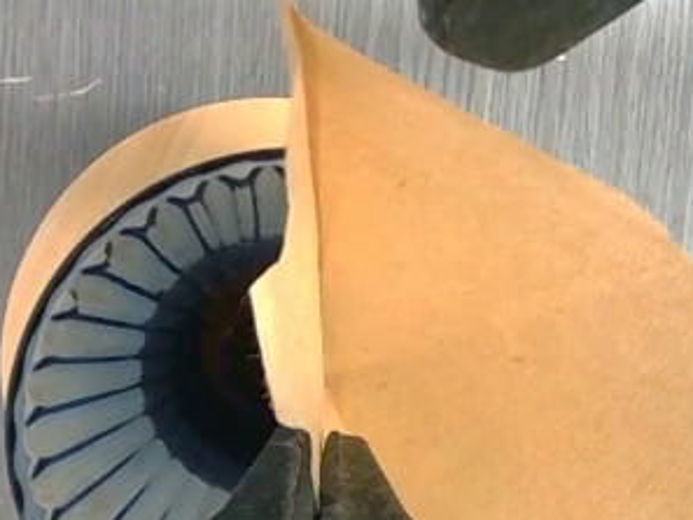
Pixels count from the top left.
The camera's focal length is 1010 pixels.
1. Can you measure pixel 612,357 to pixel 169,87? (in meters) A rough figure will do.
0.21m
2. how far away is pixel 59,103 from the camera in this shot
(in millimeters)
314mm
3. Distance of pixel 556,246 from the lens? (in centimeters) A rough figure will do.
14cm
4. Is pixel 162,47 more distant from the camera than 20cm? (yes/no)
yes
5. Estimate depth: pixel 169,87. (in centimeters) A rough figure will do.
32cm
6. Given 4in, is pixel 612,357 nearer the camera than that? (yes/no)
no
